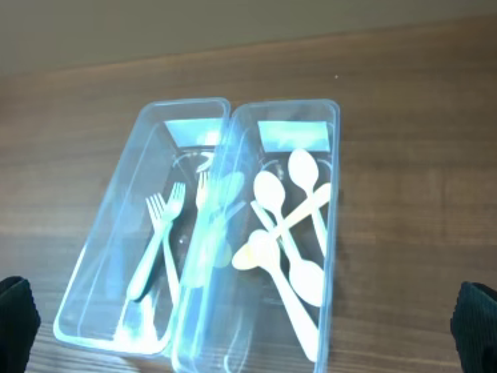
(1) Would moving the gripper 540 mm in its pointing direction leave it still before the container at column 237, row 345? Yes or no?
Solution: No.
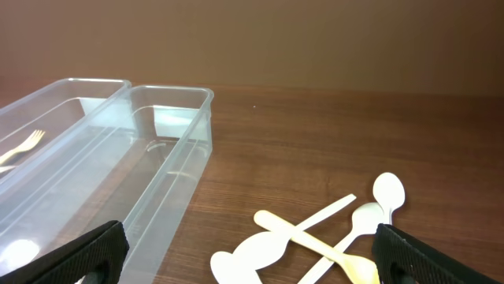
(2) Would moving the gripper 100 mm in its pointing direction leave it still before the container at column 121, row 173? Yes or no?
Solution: Yes.
